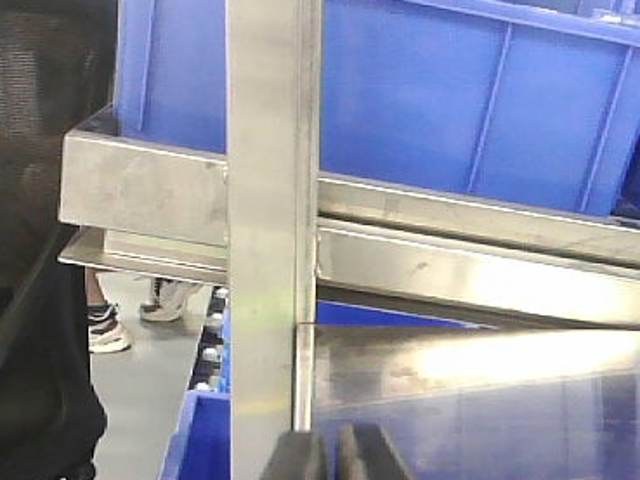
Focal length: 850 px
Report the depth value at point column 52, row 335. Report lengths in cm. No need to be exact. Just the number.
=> 104
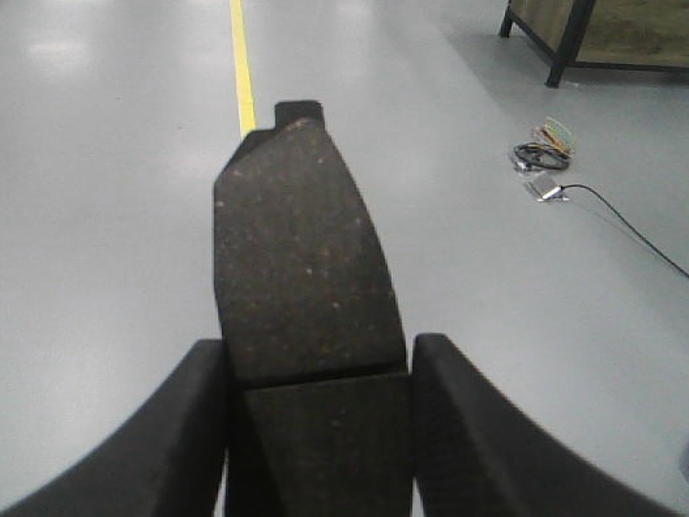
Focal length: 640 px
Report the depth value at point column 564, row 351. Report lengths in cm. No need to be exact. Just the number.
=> 153
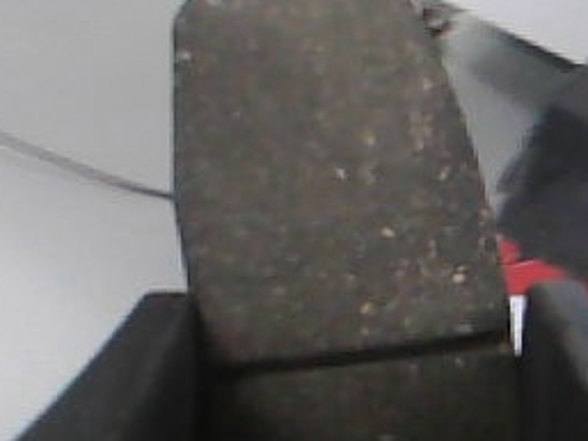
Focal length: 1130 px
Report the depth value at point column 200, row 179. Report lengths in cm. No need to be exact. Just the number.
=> 12
